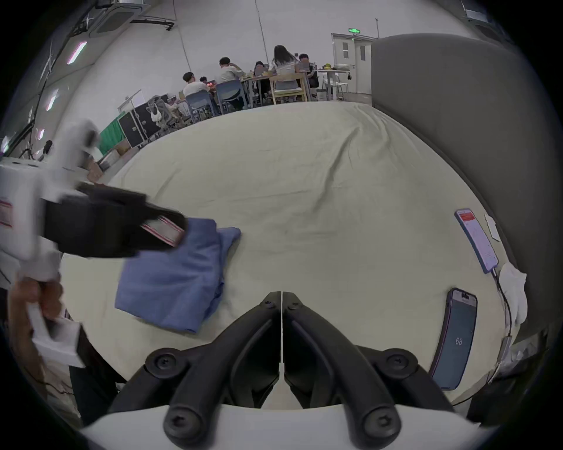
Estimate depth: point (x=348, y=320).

18.6 centimeters.

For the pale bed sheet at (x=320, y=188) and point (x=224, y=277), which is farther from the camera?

The pale bed sheet at (x=320, y=188).

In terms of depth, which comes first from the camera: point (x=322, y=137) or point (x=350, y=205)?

Point (x=350, y=205).

